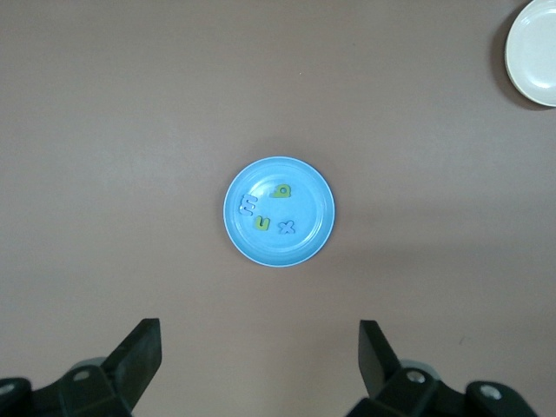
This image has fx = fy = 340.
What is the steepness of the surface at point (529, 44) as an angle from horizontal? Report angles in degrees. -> 3°
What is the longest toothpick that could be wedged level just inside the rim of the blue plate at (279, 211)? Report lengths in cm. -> 18.7 centimetres
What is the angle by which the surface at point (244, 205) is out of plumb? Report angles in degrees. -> 85°
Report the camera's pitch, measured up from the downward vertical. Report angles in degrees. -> 4°
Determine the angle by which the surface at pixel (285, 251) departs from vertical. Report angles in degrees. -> 65°
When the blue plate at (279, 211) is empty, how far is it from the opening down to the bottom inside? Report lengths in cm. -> 1.9 centimetres
